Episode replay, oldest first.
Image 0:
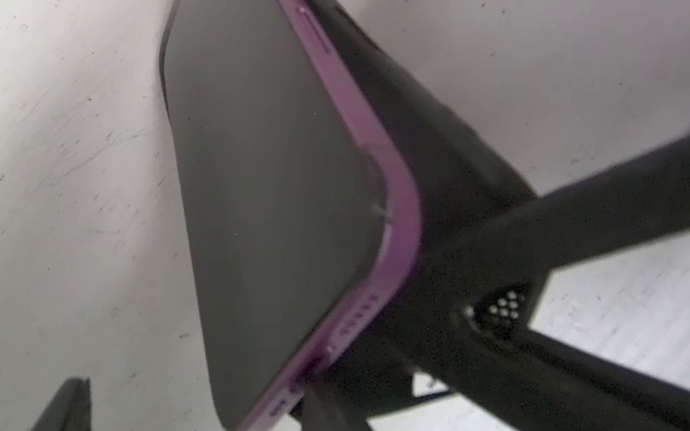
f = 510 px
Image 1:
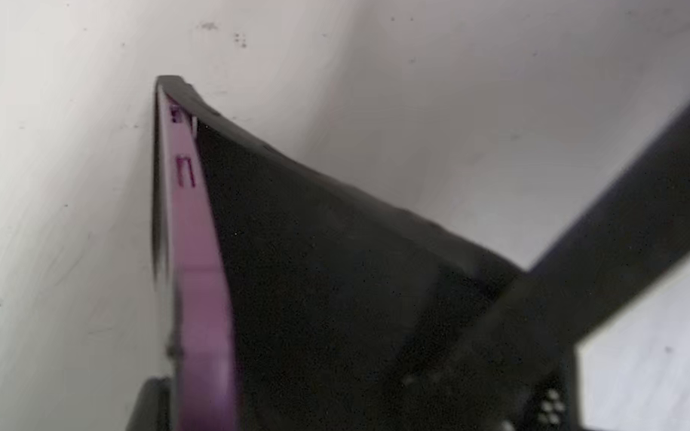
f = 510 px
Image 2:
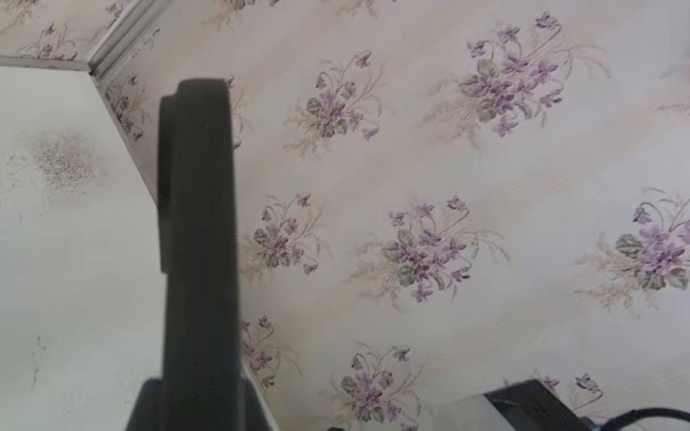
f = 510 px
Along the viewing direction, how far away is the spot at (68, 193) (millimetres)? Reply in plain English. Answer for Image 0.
Somewhere near 199mm.
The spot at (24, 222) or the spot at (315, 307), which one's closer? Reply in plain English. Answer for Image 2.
the spot at (24, 222)
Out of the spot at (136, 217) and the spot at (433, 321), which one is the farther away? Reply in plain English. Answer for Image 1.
The more distant is the spot at (136, 217).
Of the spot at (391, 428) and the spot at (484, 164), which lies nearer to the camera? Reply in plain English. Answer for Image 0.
Should be the spot at (484, 164).
